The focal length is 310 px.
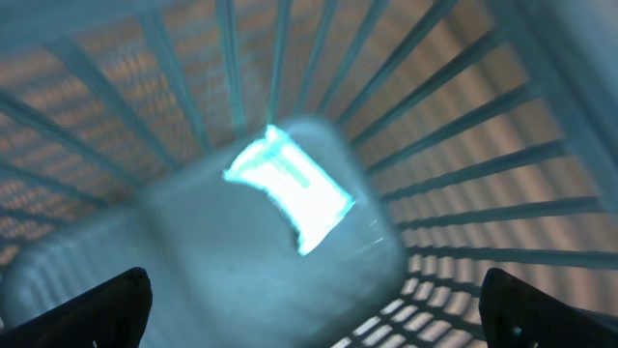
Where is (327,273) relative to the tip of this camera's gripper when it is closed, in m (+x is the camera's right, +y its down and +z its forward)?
(0.020, 0.074, 0.247)

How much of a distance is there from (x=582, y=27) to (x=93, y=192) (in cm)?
33.2

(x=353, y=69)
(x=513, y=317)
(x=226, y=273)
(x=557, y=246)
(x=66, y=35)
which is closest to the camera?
(x=513, y=317)

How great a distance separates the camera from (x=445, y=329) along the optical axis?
0.799 feet

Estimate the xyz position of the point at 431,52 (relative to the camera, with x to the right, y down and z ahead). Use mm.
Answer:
(81, -82, 209)

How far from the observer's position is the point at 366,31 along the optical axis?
225 mm

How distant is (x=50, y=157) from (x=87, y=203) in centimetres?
9.9

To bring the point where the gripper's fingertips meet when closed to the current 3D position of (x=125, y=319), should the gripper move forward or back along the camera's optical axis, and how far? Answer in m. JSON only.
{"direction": "back", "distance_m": 0.031}

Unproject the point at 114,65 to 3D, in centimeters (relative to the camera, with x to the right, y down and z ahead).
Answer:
(-9.3, -5.2, 14.8)

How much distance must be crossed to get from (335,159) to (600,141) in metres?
0.240

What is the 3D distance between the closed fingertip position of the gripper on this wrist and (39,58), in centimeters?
13.6

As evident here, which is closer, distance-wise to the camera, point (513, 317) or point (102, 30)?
point (513, 317)

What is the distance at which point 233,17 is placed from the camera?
0.532 ft

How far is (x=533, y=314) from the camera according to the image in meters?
0.066

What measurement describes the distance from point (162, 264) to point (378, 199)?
0.775 ft

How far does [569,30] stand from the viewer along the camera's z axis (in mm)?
144

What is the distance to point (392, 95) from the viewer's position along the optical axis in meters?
0.260

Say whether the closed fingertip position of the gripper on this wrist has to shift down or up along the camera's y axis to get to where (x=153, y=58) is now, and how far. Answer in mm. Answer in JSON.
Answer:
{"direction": "up", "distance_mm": 92}

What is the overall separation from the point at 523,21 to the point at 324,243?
262 mm

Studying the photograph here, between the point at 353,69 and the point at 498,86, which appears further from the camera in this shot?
the point at 353,69

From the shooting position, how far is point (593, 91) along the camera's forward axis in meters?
0.145

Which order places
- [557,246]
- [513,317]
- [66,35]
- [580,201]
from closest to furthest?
[513,317], [66,35], [580,201], [557,246]

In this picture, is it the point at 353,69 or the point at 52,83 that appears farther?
the point at 353,69

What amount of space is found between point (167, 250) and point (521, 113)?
1.041 feet

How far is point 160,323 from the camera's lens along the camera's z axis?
3.06 inches

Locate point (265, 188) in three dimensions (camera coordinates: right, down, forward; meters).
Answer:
(-0.047, 0.014, 0.329)

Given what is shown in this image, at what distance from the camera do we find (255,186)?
34.2cm
